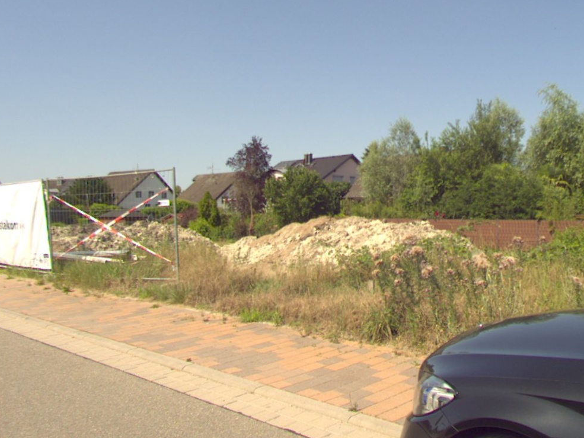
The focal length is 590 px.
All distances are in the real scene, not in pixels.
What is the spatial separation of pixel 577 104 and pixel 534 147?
3.77 meters

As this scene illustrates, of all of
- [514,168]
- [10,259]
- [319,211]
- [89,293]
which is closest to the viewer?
[89,293]

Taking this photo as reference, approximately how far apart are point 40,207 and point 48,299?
2.83 meters

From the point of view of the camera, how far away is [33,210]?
1244cm

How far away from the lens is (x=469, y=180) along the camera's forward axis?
3737 centimetres

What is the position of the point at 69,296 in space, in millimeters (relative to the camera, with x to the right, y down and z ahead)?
(-3626, 1219, 10250)

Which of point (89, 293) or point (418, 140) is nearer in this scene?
point (89, 293)

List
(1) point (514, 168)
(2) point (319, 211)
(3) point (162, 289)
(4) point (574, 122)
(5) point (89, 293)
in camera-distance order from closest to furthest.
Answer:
(3) point (162, 289) < (5) point (89, 293) < (4) point (574, 122) < (1) point (514, 168) < (2) point (319, 211)

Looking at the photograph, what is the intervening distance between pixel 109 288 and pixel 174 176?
7.08 ft

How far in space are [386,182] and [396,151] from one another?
103 inches

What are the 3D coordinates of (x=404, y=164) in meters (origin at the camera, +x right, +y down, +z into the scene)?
(8.28, -3.88, 42.66)

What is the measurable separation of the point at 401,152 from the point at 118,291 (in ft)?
117

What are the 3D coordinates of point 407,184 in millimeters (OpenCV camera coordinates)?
(8202, -2362, 41217)

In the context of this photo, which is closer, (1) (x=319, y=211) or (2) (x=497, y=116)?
(2) (x=497, y=116)

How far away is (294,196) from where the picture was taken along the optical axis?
46645mm

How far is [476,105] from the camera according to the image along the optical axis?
39.1 metres

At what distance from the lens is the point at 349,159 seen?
78.5m

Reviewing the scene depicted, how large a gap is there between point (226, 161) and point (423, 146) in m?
19.3

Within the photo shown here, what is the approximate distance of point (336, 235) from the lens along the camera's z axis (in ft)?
115

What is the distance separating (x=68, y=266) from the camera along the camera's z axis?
1214cm

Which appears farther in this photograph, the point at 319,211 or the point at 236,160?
the point at 236,160

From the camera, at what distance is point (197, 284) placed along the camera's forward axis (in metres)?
9.26

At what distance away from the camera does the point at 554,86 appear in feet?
118
